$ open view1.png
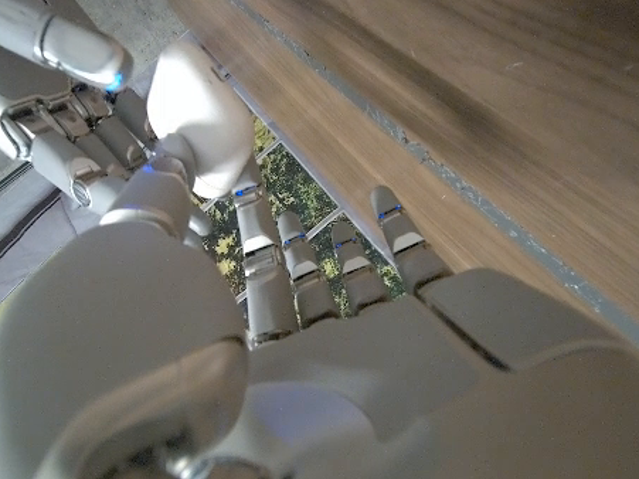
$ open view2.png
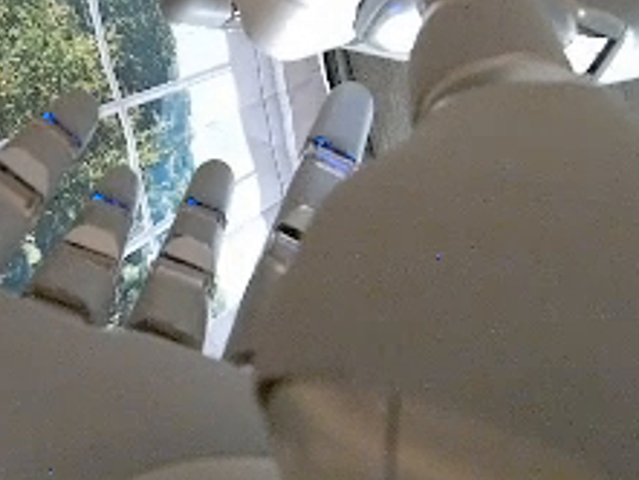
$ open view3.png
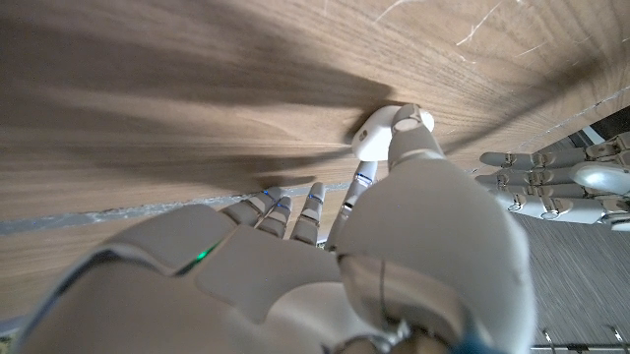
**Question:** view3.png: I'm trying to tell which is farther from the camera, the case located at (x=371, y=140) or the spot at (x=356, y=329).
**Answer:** The case located at (x=371, y=140).

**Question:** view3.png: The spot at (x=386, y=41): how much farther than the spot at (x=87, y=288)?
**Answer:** 3.8 cm.

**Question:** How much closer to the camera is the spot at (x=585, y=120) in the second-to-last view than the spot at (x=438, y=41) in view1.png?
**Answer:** 11.4 cm.

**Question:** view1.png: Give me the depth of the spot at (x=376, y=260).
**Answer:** 52.3 cm.

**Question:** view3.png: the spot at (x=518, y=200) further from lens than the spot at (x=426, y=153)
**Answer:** Yes.

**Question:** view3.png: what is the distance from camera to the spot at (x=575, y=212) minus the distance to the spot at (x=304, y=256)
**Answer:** 15.2 cm.

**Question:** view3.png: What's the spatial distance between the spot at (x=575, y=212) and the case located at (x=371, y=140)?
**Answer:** 26.1 cm.

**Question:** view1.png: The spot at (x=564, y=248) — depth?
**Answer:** 20.6 cm.

